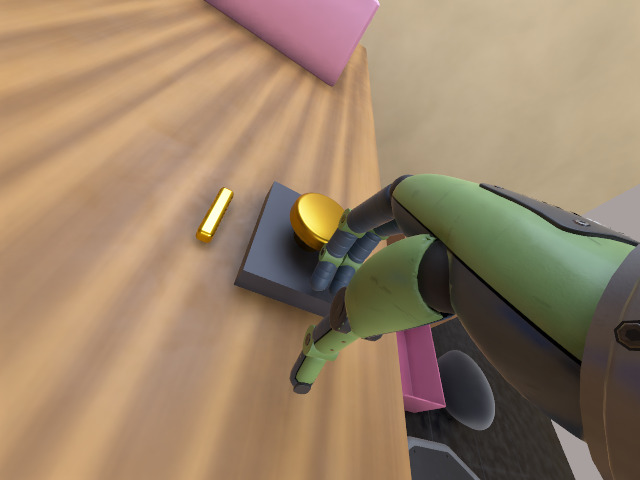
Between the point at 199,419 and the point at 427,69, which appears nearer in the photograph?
the point at 199,419

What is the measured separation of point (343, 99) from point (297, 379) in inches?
22.61

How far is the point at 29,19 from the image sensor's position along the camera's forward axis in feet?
0.840

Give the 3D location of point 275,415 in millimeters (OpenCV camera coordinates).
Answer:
(-29, 113, 173)

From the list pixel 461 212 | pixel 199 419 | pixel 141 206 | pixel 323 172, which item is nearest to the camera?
pixel 461 212

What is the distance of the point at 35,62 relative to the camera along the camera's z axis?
23.2 cm

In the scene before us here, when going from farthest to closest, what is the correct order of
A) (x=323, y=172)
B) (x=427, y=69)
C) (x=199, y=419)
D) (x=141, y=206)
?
(x=427, y=69) > (x=323, y=172) > (x=141, y=206) > (x=199, y=419)

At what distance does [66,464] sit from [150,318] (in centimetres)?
7.0

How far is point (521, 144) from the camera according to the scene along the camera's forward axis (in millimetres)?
1389

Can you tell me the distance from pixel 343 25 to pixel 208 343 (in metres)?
0.581

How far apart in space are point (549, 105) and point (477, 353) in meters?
1.429

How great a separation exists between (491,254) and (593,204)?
88.08 inches

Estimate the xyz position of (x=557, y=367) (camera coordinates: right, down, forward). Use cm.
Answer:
(4.1, 2.2, 4.6)

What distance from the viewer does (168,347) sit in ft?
0.539

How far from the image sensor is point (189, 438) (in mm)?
146

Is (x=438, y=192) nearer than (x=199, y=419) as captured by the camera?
Yes

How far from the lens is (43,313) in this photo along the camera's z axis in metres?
0.144

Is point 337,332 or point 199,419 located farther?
point 199,419

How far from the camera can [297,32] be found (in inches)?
20.29

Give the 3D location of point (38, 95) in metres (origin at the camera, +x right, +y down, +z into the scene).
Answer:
(-0.226, -0.116, 0.216)

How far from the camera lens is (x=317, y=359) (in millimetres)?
151

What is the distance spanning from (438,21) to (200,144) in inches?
49.13

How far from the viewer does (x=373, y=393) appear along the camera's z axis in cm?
21.7
